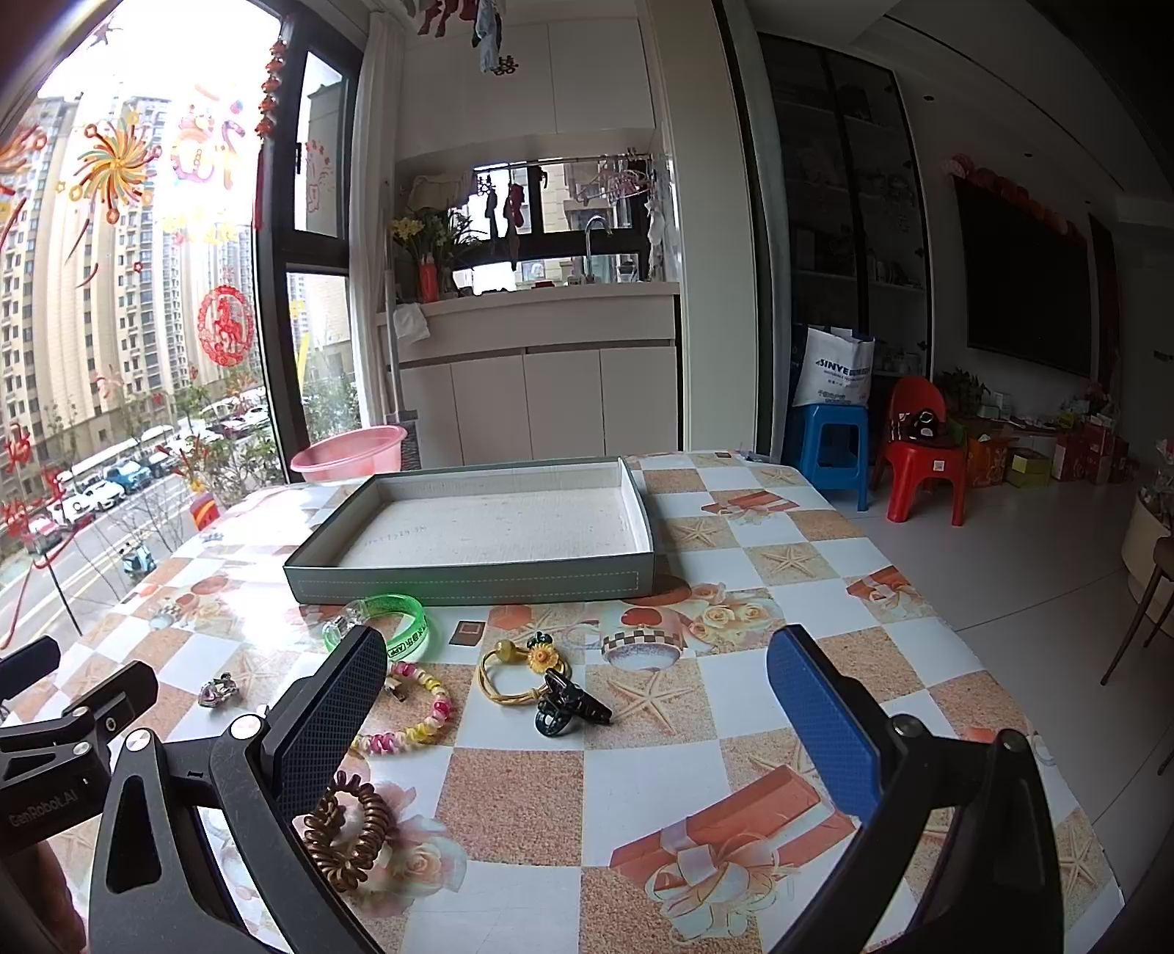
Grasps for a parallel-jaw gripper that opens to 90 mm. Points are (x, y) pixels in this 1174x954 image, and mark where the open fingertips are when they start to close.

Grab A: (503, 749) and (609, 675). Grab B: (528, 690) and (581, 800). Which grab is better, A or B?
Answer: A

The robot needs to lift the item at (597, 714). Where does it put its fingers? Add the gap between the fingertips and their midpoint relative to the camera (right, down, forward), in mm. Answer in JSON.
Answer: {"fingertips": [[531, 661], [583, 757]], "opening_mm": 76, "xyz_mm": [-11, 106, 218]}

